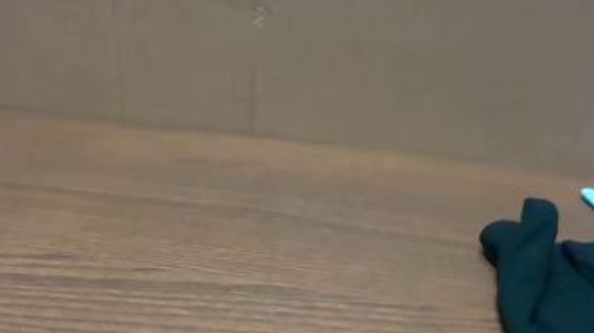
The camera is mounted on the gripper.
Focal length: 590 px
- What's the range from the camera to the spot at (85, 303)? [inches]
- around 14.8 in
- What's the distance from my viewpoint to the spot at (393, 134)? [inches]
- around 24.5 in
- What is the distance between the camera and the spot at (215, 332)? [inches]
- around 14.3 in
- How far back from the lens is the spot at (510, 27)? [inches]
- around 22.1 in
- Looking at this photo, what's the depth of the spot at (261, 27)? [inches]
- around 23.1 in
